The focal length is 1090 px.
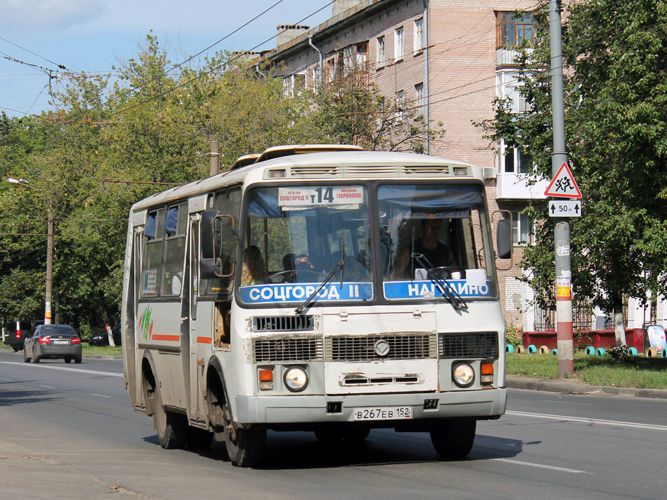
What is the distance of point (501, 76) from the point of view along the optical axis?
1912 inches

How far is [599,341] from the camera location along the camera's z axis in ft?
136

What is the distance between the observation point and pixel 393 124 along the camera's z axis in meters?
42.8

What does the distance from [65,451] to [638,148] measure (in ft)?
44.6

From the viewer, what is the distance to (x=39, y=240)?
69250mm

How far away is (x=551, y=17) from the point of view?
71.9 ft

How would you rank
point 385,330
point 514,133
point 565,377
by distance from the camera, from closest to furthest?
point 385,330 < point 565,377 < point 514,133

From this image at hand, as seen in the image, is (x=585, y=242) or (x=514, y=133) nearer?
(x=585, y=242)

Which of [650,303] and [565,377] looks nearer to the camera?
[565,377]

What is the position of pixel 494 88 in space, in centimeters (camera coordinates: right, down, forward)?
(722, -725, 4891)

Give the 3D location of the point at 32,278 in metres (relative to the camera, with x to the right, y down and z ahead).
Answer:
(-19.60, 1.89, 71.19)

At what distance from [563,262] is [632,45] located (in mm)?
4418

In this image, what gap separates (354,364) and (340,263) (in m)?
0.88

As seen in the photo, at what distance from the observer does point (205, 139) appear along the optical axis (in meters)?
47.7

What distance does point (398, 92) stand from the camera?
50281 mm

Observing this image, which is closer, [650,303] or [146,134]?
[650,303]

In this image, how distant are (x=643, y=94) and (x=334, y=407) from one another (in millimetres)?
14198

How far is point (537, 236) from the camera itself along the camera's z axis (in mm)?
27859

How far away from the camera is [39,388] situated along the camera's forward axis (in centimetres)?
2522

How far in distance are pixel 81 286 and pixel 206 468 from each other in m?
59.4

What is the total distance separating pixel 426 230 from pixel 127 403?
38.3 ft

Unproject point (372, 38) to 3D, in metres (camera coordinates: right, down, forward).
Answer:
(1.88, -10.25, 52.97)

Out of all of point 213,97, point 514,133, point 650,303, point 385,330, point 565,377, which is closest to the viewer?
point 385,330
